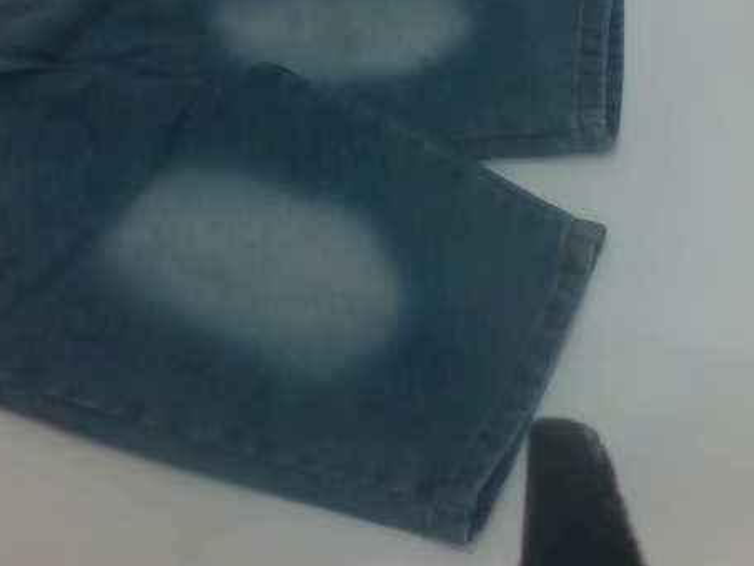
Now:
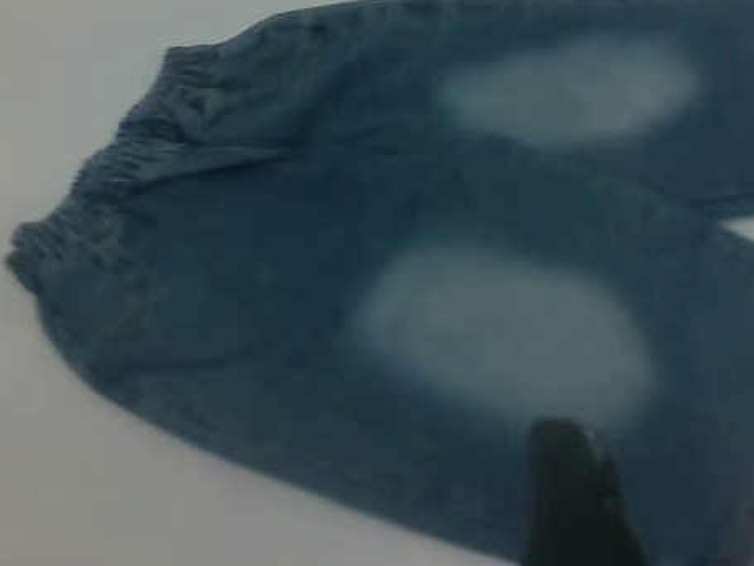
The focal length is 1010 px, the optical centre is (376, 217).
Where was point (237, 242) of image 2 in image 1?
out of view
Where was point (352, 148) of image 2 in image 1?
[114, 67]
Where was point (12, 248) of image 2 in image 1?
out of view
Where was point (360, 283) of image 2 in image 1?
[112, 207]
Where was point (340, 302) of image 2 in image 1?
[89, 225]
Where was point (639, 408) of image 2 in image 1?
[387, 338]
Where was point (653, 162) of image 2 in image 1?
[420, 100]
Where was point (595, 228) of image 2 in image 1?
[359, 162]
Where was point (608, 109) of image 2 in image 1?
[381, 45]
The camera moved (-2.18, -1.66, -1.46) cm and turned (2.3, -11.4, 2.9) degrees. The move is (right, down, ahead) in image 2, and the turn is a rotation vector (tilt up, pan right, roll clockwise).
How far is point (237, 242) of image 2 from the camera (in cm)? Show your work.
Match in image 1: out of view, so can't triangulate
Depth ≈ 62.9 cm
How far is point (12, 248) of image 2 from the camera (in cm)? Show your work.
Match in image 1: out of view, so can't triangulate
Depth ≈ 70.8 cm
